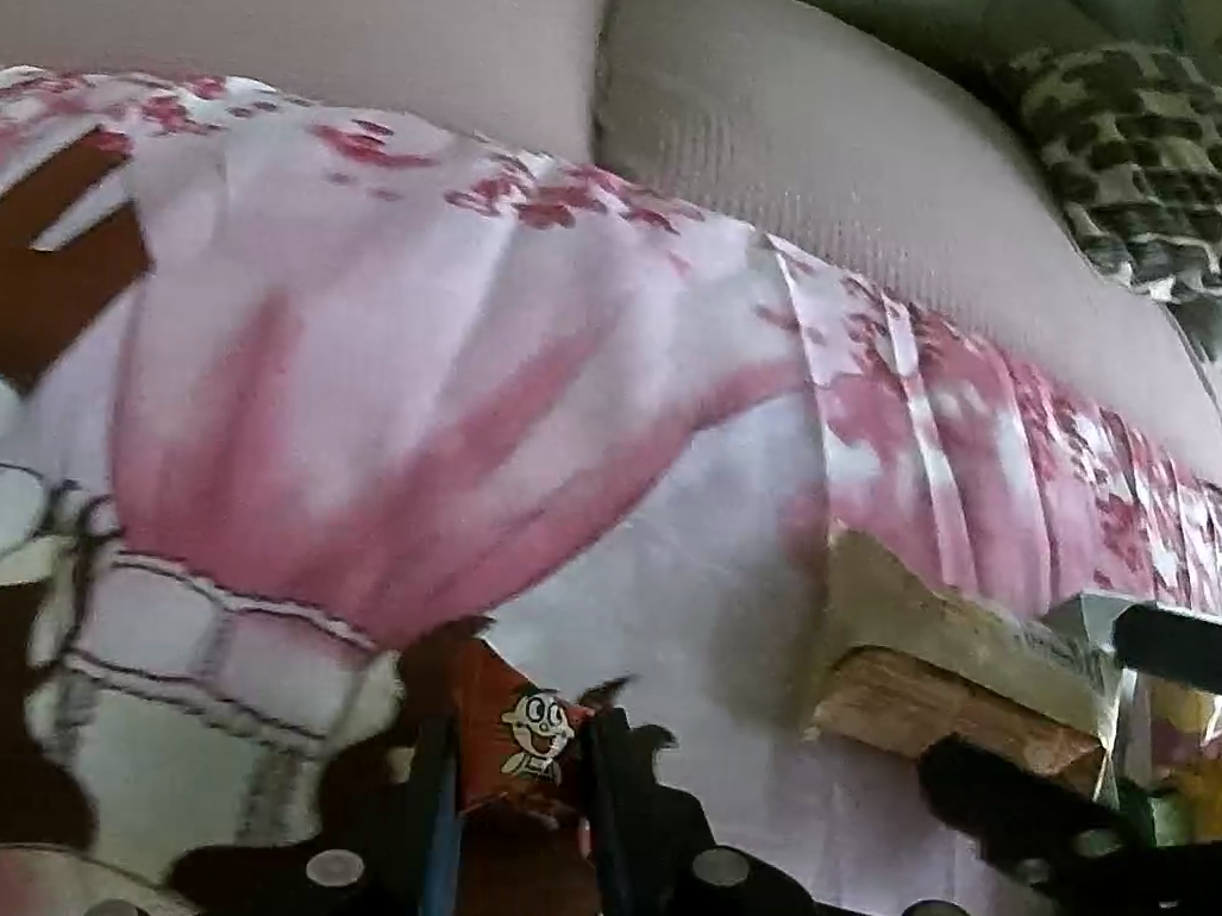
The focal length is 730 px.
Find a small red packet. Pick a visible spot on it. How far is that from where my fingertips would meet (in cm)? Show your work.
Where the fingertips would meet: at (513, 736), depth ~ 13.1 cm
Small red packet: at (515, 727), depth ~ 10.6 cm
Forward = object depth - fingertip depth = 10.6 - 13.1 = -2.5 cm
Right of the fingertips ~ 0.0 cm
Down from the fingertips ~ -0.8 cm
Straight-line distance = sqrt(forward**2 + right**2 + down**2) = sqrt((-2.5)**2 + 0.0**2 + (-0.8)**2) = 2.6 cm
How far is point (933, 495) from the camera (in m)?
0.218
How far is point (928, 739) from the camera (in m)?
0.150
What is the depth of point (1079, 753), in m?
0.131
